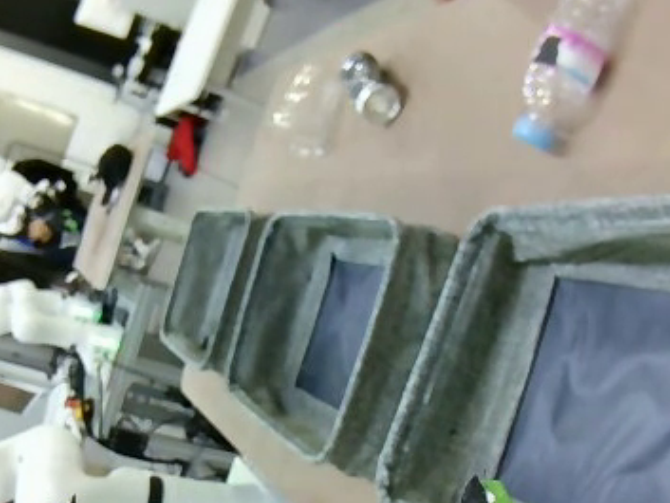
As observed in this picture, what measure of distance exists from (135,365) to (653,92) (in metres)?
2.204

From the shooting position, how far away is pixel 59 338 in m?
2.412

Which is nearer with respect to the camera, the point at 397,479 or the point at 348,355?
the point at 397,479

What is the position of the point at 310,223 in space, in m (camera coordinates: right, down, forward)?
(-0.027, -0.032, 0.773)

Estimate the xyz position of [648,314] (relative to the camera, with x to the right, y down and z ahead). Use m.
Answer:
(0.196, 0.034, 0.402)

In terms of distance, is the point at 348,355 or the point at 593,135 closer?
the point at 593,135

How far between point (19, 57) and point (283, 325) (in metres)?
5.848

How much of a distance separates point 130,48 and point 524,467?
20.513ft

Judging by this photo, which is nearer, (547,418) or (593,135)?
(547,418)

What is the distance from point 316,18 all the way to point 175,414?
8.321ft

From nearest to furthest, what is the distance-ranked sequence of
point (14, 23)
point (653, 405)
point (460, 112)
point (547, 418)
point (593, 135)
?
point (653, 405)
point (547, 418)
point (593, 135)
point (460, 112)
point (14, 23)

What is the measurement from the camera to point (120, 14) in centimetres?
574.4

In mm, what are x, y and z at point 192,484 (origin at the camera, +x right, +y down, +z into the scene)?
(-226, 376, 1055)

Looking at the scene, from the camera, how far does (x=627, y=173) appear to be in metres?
0.465

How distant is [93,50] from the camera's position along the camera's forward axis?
5.902 m

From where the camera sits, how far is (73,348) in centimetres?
244.7

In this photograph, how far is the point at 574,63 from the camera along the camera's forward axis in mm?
492

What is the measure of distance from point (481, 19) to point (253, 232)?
1.254 ft

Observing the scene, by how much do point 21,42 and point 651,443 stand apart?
6.400m

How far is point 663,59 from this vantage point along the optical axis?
461mm

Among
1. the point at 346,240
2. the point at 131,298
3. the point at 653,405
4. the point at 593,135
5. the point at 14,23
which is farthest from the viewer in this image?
the point at 14,23

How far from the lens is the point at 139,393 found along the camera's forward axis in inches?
99.97

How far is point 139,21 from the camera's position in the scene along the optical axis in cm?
587.9
